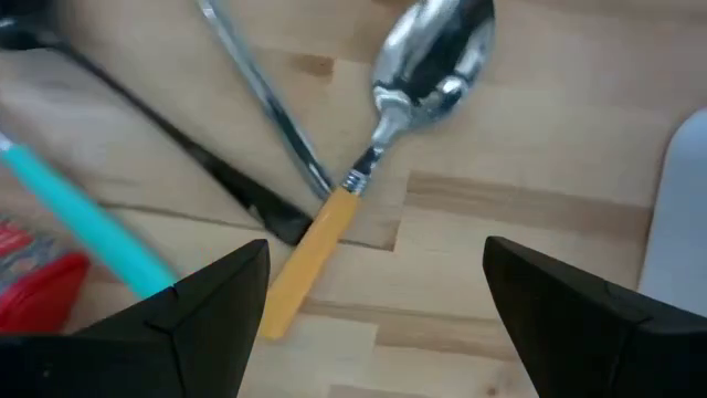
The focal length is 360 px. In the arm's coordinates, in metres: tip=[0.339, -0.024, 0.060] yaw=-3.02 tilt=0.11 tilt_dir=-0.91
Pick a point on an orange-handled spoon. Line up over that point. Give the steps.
Orange-handled spoon: pixel (333, 222)
Where the gripper would land: (382, 197)
Gap right in the image: about -0.024 m
Gap up in the image: about -0.011 m
Image right, in the arm's axes = (cos(yaw), sin(yaw)) = (cos(-3.02), sin(-3.02)) = (-0.993, -0.121)
Image up, in the arm's axes = (-sin(yaw), cos(yaw)) = (0.121, -0.993)
Move = gap right * image right + gap up * image up = -0.024 * (-0.993, -0.121) + (-0.011) * (0.121, -0.993) = (0.023, 0.014) m
Goal = tip + move = (0.339, -0.024) + (0.023, 0.014) = (0.362, -0.010) m
Length of the move = sqrt(0.023^2 + 0.014^2) = 0.027 m
Lined up before the move (within 0.02 m)? 0.027 >= 0.02, so no
